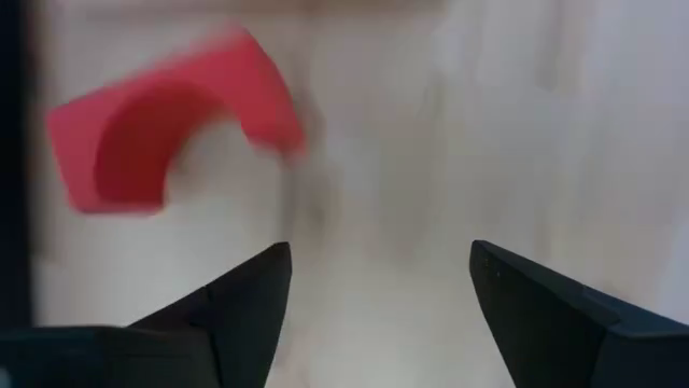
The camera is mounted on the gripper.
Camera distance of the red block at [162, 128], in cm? Estimated at 11.8 centimetres.
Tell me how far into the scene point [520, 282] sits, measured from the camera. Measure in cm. The camera is 7.9 centimetres from point [520, 282].
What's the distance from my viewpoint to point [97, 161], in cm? Roughly 10.7 centimetres from the viewpoint.
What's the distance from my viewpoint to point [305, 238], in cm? It's 12.8 centimetres away.
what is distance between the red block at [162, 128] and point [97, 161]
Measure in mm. I'd say 22 millimetres.
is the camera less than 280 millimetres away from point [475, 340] Yes
